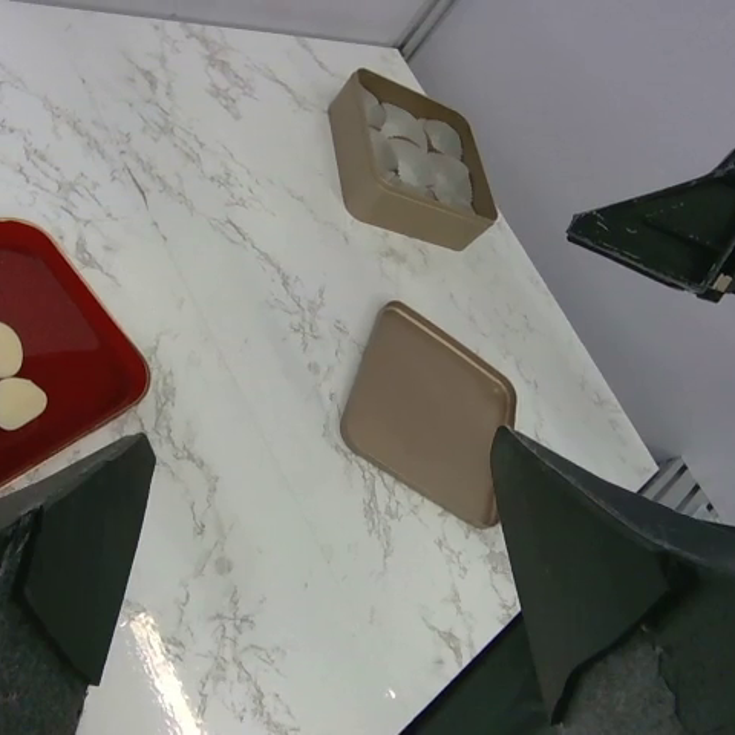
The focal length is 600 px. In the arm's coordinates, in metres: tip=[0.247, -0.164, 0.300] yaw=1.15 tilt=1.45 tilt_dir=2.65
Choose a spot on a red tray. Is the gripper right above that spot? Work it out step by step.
Red tray: at (92, 374)
Spot straight below the gripper: (89, 617)
Offset right in the image ≈ -0.031 m
Offset up in the image ≈ 0.162 m
Image right, in the arm's axes = (cos(yaw), sin(yaw)) = (cos(1.15), sin(1.15)) = (0.408, 0.913)
Image up, in the arm's axes = (-sin(yaw), cos(yaw)) = (-0.913, 0.408)
Move = offset right × image right + offset up × image up = -0.031 × (0.408, 0.913) + 0.162 × (-0.913, 0.408) = (-0.161, 0.038) m
Goal = tip + move = (0.247, -0.164) + (-0.161, 0.038) = (0.086, -0.126) m
Length of the move = √((-0.161)² + 0.038²) = 0.165 m
Lined up (within 0.02 m)? 0.165 ≥ 0.02, so no
